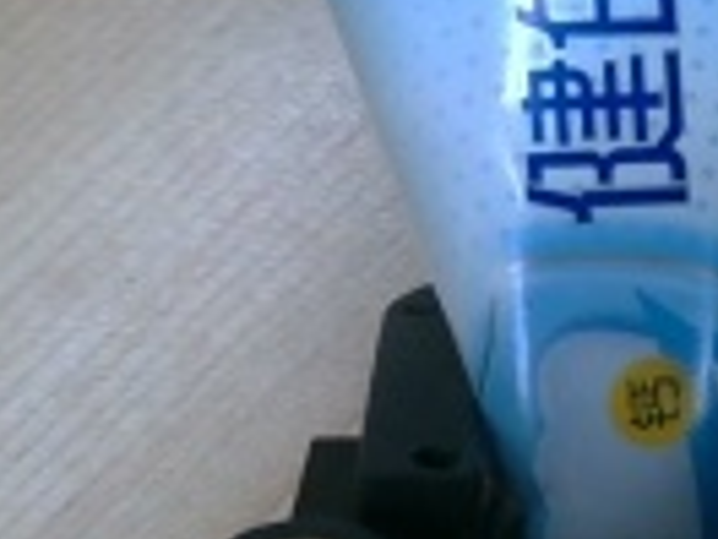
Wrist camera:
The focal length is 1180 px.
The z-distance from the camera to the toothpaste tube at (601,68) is 3.0 in.
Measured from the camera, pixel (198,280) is 5.2 in away.
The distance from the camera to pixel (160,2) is 5.2 in.
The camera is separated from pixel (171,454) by 5.3 in.
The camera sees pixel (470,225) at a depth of 3.1 in.
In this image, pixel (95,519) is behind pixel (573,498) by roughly 2.3 in.
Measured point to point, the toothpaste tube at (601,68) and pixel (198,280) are 2.6 in apart.
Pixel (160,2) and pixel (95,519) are 2.3 in apart.
